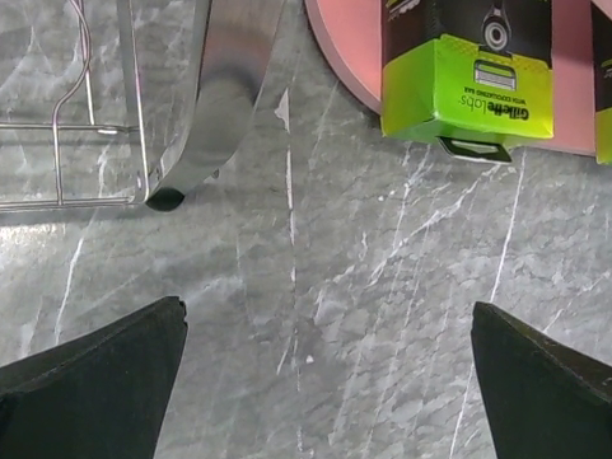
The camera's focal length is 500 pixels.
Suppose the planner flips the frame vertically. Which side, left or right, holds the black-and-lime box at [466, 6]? right
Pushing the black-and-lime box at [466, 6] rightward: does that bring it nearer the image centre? no
